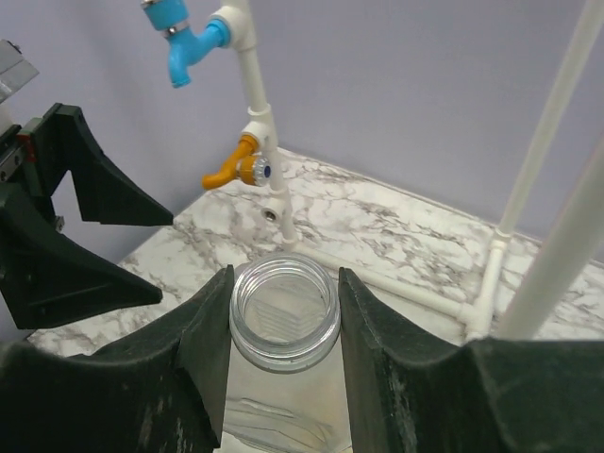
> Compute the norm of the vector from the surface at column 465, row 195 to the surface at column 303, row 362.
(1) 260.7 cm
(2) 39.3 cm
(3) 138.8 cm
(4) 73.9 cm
4
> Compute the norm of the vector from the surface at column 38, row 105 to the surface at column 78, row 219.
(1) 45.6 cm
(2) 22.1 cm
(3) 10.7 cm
2
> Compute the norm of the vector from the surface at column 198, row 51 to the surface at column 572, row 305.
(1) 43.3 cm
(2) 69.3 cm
2
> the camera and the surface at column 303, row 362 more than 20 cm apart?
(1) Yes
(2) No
2
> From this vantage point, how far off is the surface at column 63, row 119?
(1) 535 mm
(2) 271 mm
2
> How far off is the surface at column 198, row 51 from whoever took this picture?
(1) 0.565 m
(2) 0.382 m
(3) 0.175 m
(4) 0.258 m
2
